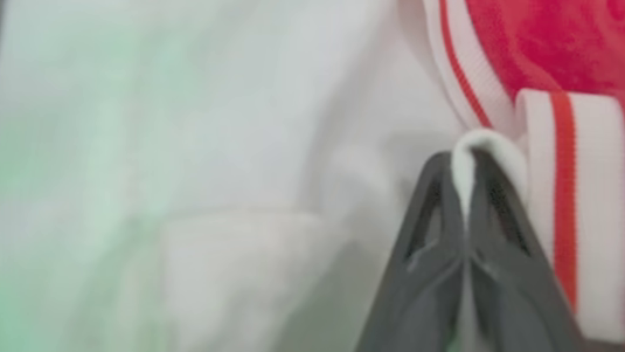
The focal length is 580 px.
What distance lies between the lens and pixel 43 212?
0.288 feet

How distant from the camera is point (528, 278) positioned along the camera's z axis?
0.232 ft

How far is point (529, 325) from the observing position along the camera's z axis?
0.065 m

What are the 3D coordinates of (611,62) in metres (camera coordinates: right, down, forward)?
(0.071, -0.027, 0.126)

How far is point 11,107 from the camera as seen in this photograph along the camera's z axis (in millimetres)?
89

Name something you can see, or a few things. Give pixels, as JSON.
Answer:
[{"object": "striped cuff", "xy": [580, 205]}]

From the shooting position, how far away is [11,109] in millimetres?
89

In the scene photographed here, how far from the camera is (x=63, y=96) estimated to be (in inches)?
3.55

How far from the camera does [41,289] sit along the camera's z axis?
8.7 cm

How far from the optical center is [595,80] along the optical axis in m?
0.124
